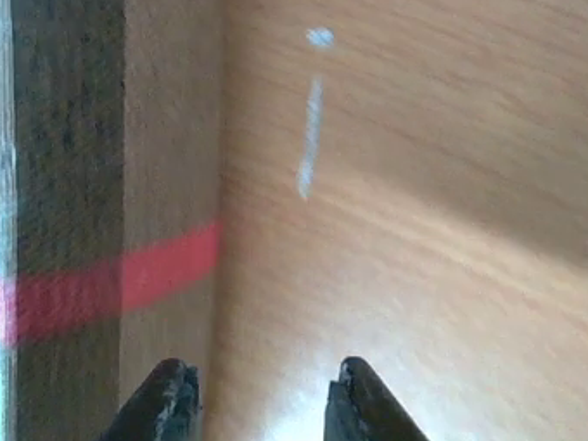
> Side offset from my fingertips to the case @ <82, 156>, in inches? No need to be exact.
1 inch to the left
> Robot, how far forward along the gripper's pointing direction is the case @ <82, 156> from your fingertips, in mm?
roughly 18 millimetres
